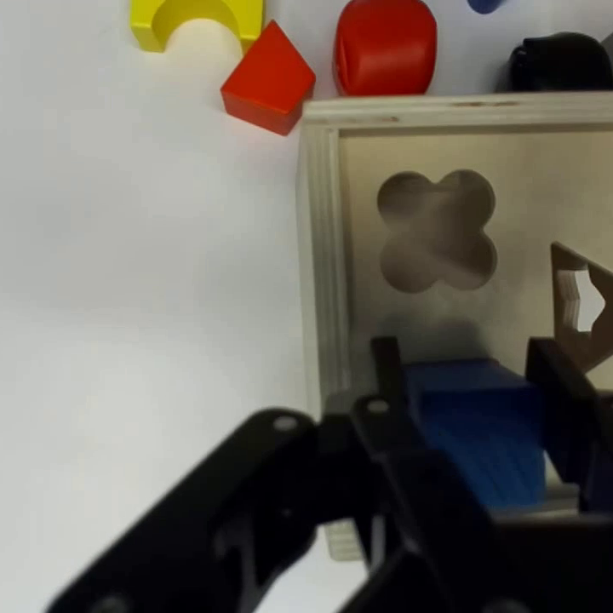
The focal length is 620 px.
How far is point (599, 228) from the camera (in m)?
0.205
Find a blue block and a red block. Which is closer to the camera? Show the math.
Blue block: at (477, 405), depth ≈ 15.6 cm
Red block: at (269, 83), depth ≈ 28.5 cm
Compare the depths: 15.6 < 28.5
Answer: blue block
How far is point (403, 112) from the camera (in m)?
0.188
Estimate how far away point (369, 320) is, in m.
0.205
